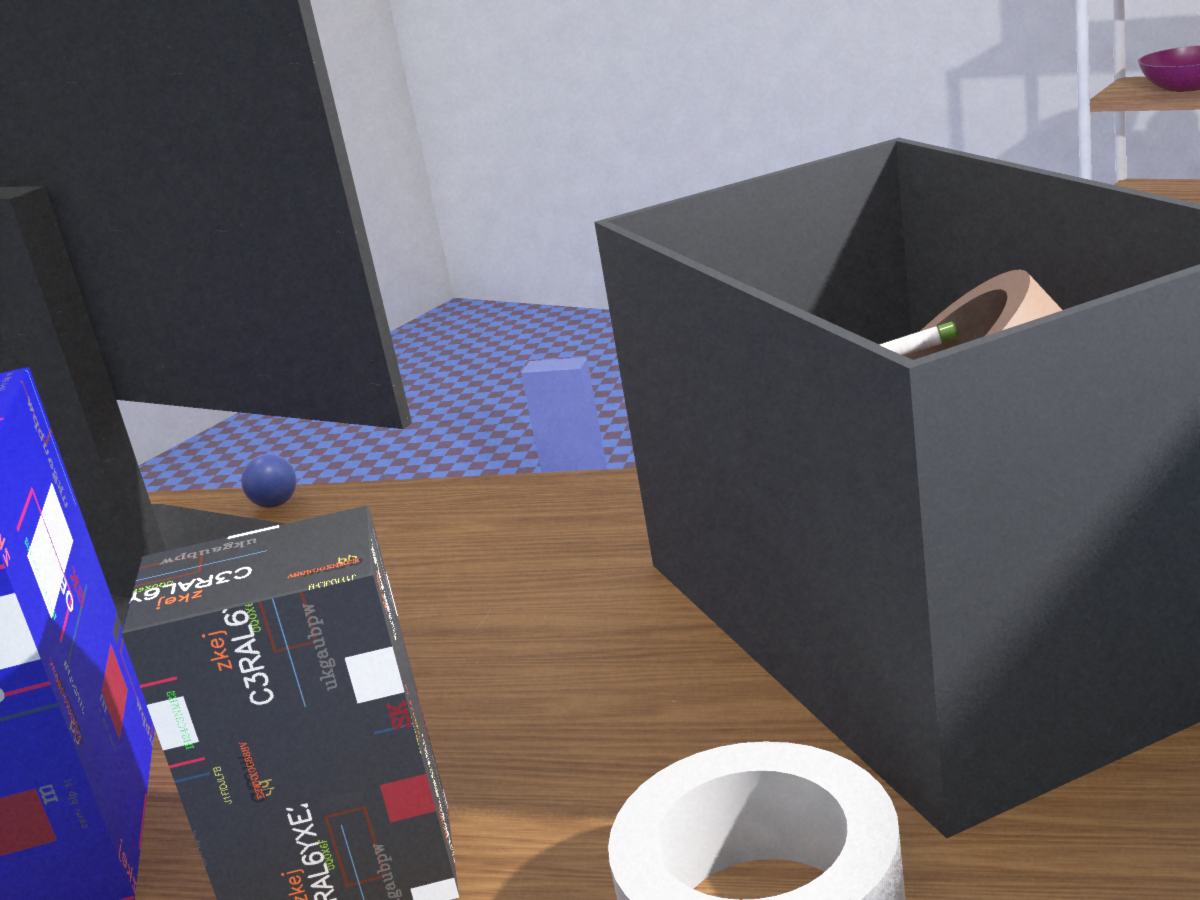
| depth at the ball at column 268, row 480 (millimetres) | 1010 |
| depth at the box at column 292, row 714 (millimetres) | 567 |
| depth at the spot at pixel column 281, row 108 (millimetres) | 692 |
